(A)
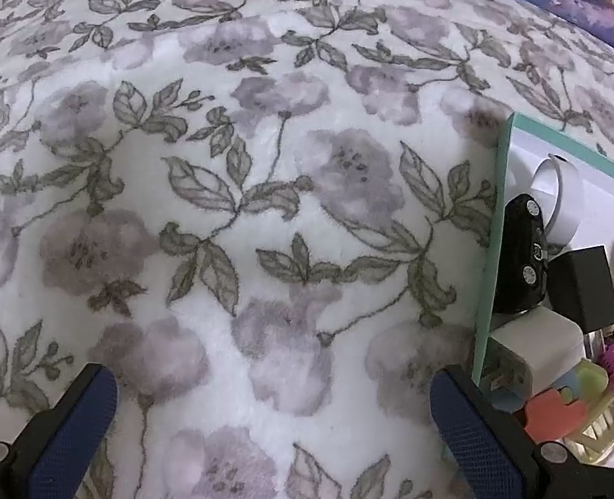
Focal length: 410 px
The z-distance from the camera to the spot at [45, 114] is 25.7 centimetres.
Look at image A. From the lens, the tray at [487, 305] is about 19.8 centimetres away.
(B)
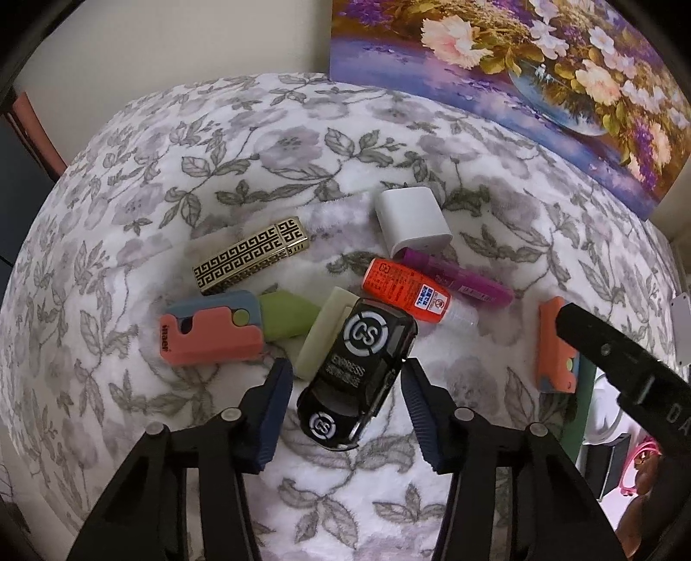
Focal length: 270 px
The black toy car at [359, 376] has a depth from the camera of 10.0 centimetres.
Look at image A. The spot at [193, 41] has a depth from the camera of 28.6 centimetres.
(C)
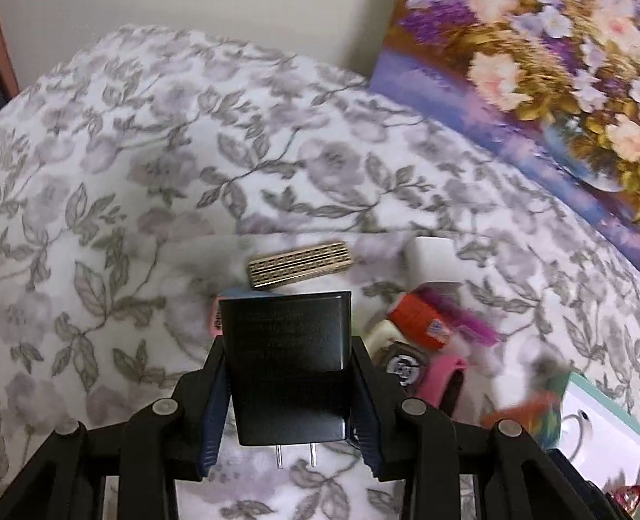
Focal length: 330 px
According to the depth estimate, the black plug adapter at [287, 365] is 9.8 centimetres from the camera.
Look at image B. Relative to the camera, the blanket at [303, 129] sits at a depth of 22.8 centimetres.
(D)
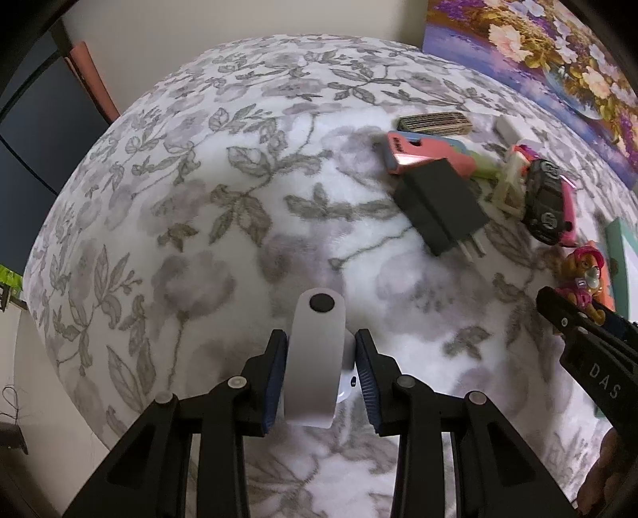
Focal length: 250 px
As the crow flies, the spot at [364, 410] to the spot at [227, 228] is 14.2 centimetres.
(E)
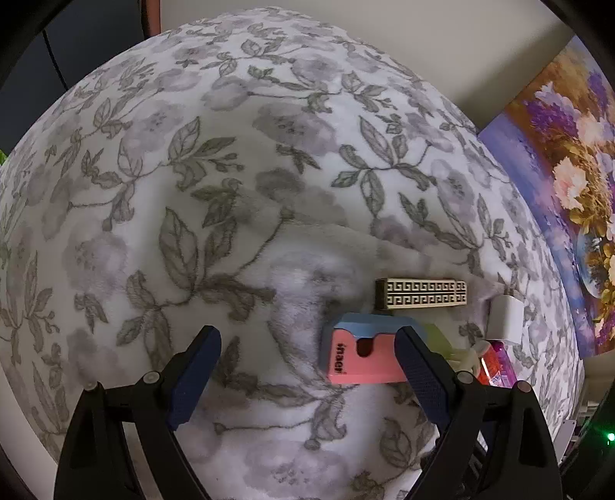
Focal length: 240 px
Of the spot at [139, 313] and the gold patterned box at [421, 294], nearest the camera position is the spot at [139, 313].
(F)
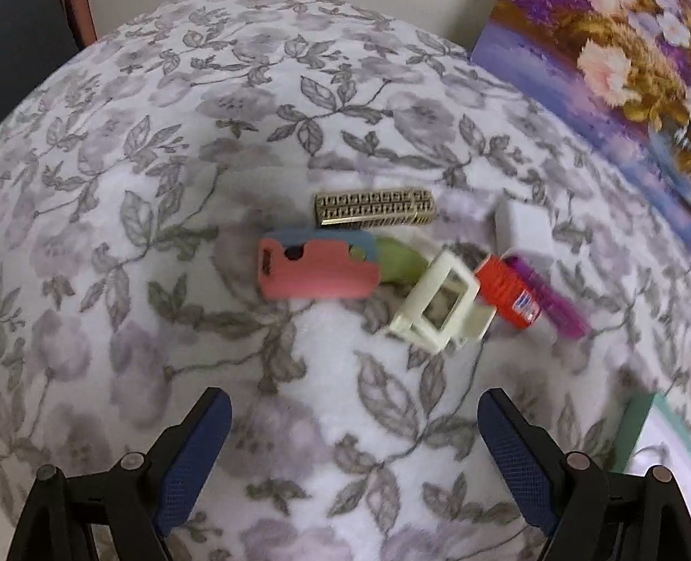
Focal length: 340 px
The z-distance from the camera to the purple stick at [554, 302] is 20.4 centimetres.
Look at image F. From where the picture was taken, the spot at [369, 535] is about 15.2 centimetres away.
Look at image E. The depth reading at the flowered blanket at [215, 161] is 15.8 centimetres.
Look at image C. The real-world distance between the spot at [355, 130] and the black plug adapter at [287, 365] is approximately 32.0 centimetres.
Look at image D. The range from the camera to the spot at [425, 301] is 13.2 centimetres.
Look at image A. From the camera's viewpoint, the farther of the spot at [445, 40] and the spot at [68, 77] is the spot at [445, 40].
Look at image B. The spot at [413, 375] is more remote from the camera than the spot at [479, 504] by 5.8 centimetres.
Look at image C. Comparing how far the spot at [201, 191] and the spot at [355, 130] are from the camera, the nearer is the spot at [201, 191].
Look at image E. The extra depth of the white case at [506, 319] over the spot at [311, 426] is 2.9 centimetres.
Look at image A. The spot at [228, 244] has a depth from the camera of 22.6 centimetres.
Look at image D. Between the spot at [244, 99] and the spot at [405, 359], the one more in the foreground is the spot at [405, 359].
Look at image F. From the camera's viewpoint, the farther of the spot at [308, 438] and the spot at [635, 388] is the spot at [635, 388].
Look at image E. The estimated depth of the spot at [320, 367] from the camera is 13.3 centimetres.
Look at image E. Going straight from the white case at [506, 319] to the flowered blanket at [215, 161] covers 27.7 centimetres.
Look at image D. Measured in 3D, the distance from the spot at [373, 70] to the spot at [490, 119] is 16.2 centimetres.
